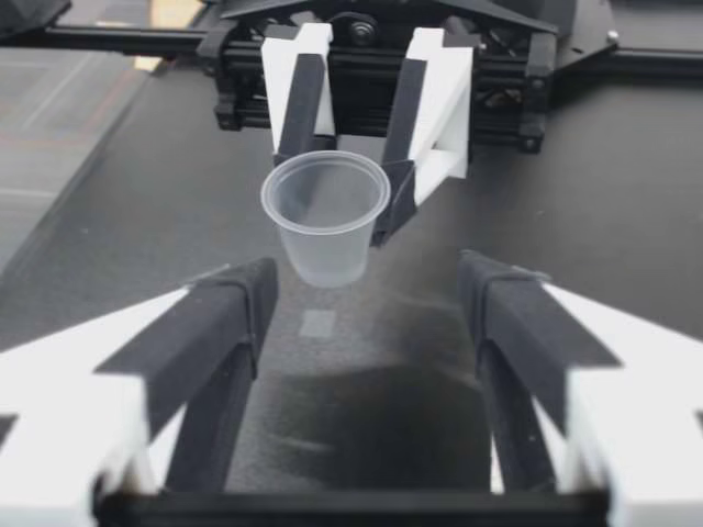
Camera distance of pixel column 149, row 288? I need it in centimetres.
44.6 centimetres
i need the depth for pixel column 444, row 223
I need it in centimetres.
48.4 centimetres
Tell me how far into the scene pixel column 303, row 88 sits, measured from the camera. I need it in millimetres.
292 millimetres
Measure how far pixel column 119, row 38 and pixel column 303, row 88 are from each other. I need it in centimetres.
47.7 centimetres
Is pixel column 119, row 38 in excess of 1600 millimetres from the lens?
no
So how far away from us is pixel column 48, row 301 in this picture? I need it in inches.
17.4 inches
